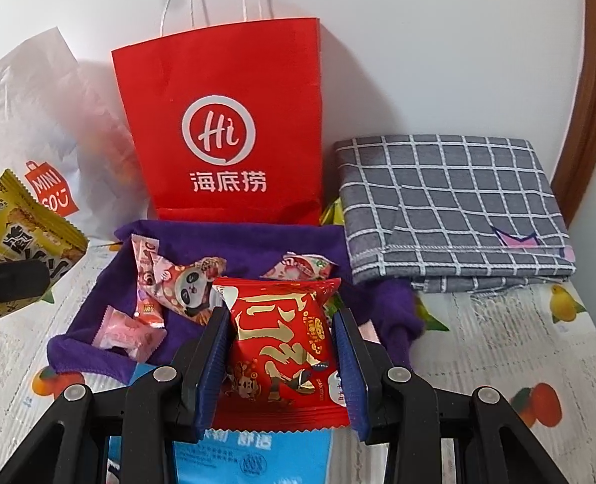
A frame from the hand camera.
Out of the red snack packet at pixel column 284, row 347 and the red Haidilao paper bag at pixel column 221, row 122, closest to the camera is the red snack packet.
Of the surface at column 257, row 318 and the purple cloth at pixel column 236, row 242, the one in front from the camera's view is the surface at column 257, row 318.
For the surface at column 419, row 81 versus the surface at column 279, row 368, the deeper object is the surface at column 419, row 81.
